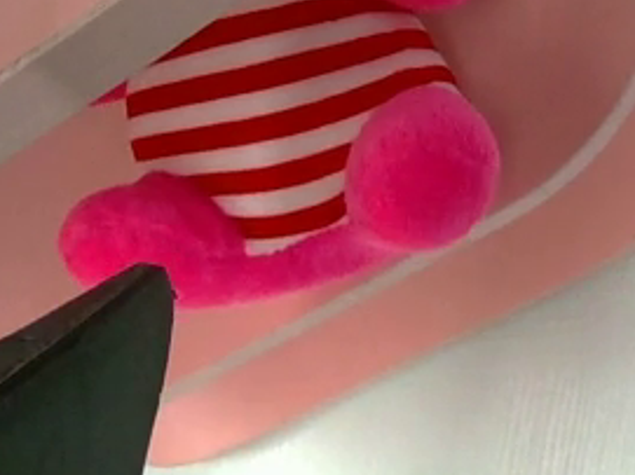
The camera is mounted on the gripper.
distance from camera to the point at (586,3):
10 inches
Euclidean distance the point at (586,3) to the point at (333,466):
12 inches
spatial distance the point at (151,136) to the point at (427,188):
3 inches
